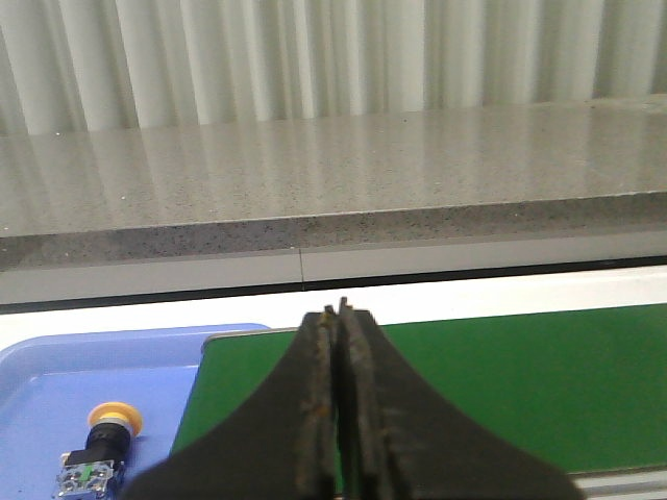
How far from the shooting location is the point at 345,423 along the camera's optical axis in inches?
3.76

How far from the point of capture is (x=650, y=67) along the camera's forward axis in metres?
0.98

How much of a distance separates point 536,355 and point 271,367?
0.18m

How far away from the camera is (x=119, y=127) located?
101.9 centimetres

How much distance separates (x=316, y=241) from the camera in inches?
21.88

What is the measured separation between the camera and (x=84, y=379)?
0.44 meters

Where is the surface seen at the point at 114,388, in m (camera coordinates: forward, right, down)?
(0.432, -0.183, 0.132)

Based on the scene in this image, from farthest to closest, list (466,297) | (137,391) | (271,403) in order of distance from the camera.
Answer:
(466,297) > (137,391) > (271,403)

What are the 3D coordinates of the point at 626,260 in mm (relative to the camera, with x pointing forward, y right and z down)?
(587, 331, 36)

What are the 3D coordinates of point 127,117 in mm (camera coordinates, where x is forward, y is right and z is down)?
(1015, -405, -220)

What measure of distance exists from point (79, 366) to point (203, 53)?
0.69 metres

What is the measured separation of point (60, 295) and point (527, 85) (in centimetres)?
87.2

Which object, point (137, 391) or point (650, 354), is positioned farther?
point (137, 391)

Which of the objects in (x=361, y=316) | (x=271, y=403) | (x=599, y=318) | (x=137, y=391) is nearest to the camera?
(x=271, y=403)

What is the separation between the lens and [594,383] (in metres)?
0.32

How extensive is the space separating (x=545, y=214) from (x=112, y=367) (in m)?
0.45

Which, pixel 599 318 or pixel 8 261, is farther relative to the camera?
pixel 8 261

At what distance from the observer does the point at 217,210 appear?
1.870 feet

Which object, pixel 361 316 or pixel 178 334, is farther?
pixel 178 334

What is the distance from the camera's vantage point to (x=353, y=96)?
100.8 centimetres

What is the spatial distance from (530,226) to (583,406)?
0.948ft

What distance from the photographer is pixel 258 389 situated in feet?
0.26

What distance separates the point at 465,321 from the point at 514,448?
1.096 feet
